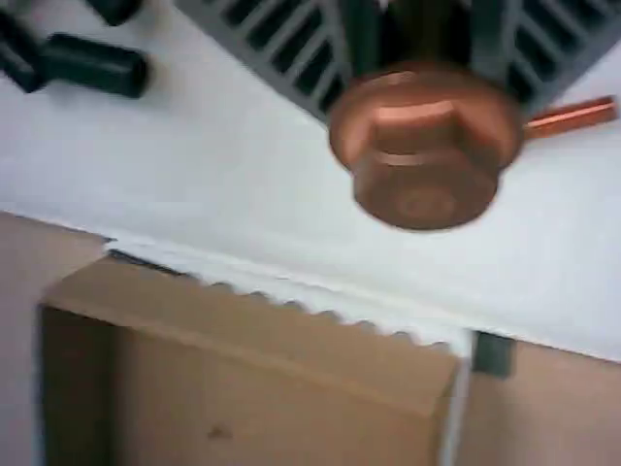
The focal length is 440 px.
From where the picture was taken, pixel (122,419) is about 27.5 cm away.
